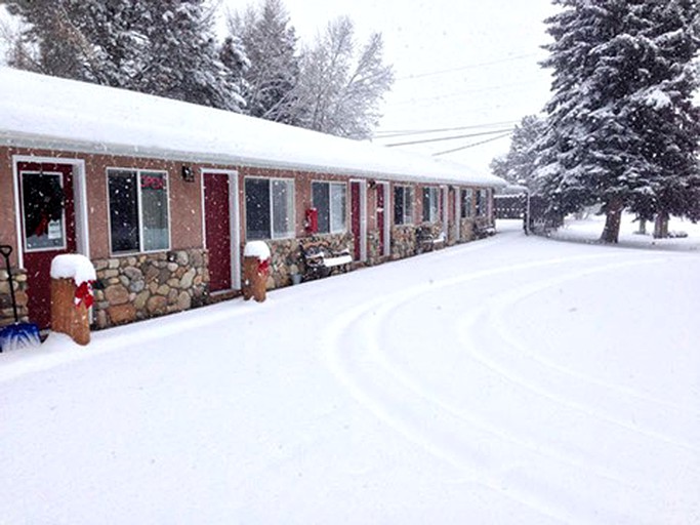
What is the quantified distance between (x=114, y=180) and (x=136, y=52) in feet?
63.5

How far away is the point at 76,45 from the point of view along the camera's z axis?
58.5ft

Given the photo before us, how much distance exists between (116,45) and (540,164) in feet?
62.5

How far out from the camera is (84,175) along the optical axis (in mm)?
7188

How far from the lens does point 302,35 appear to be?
35.2 metres

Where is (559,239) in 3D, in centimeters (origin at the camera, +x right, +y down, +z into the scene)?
(858, -95, 2156)

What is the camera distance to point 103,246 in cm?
746

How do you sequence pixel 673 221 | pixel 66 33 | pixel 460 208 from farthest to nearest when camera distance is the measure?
pixel 673 221 > pixel 460 208 > pixel 66 33

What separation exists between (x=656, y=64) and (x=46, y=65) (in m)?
23.8

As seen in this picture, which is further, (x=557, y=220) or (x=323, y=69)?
(x=323, y=69)

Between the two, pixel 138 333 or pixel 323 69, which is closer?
pixel 138 333

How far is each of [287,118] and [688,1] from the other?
67.5ft

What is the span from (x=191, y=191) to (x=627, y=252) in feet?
46.4

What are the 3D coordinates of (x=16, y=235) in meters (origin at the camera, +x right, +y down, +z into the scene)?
(-4.08, -0.33, 6.43)

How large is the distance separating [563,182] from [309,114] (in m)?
17.8

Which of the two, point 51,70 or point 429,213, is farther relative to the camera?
point 51,70

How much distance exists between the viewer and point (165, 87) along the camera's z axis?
80.0ft

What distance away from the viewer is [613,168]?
18875 millimetres

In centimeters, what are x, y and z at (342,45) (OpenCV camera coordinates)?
(-46, -1391, 3372)

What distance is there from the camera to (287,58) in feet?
104

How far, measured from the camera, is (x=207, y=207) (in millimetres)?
9500

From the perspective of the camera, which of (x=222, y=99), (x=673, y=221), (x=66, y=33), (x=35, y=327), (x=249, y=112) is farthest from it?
(x=673, y=221)

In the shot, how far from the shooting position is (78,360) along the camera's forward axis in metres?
5.81
